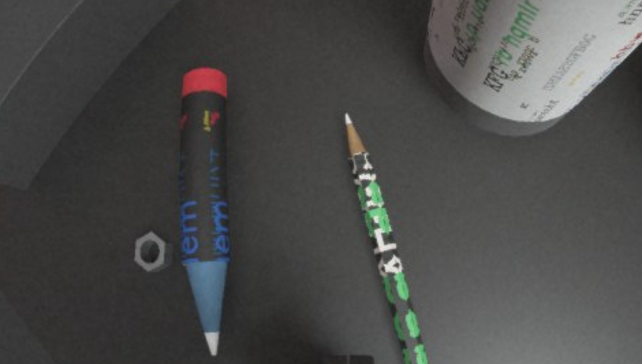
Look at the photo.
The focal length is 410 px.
Input: How much distance separates the camera from the marker at (205, 193)?
Output: 134 mm
Input: What's the distance to the nut at (145, 248) from the camera position?
Output: 146 mm
Input: depth of pixel (220, 281)
Output: 132 mm
Input: Roughly how far is the nut at (145, 248) from the marker at (205, 193) in the actual scene?
Output: 37 mm
Input: Say how far the box at (47, 39) is from the pencil at (395, 286).
Output: 159 mm
Input: Pixel (37, 152) and the box at (47, 39): which is further from the camera?
Output: pixel (37, 152)
